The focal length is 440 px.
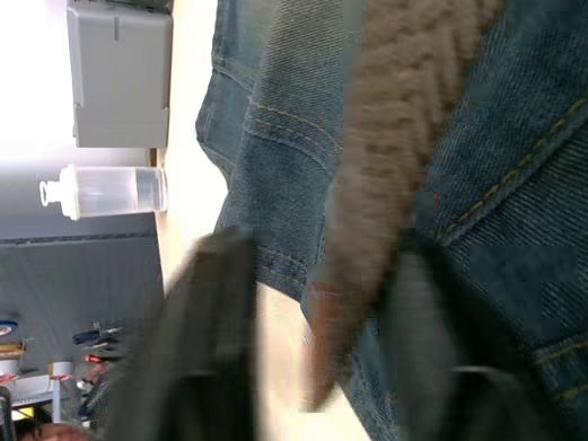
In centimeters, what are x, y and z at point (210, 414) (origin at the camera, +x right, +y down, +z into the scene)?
(-1.2, 2.7, 6.1)

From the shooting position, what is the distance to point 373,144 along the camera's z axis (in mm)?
72

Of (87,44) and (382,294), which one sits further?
(87,44)

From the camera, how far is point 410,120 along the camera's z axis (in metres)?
0.071

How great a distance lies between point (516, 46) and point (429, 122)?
43mm

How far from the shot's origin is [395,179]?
0.073m

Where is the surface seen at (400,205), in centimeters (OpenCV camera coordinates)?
(1.8, -0.3, 7.5)

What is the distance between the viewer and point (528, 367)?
0.062 metres

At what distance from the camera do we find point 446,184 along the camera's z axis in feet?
0.398

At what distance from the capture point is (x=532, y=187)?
0.338 ft

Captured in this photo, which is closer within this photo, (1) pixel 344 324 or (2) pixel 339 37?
(1) pixel 344 324

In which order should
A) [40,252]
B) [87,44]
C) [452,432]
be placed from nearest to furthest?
[452,432]
[87,44]
[40,252]

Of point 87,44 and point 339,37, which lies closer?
point 339,37

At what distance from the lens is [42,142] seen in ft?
2.595

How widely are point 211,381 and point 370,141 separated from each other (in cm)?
4.4

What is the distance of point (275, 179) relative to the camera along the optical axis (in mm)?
227

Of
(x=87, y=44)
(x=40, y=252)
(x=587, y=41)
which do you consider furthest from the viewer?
(x=40, y=252)

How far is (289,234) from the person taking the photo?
0.228m

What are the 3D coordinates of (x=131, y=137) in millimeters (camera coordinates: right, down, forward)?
(-253, -130, 680)

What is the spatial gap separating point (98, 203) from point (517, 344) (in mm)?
723

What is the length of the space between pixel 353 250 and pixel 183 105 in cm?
54.4
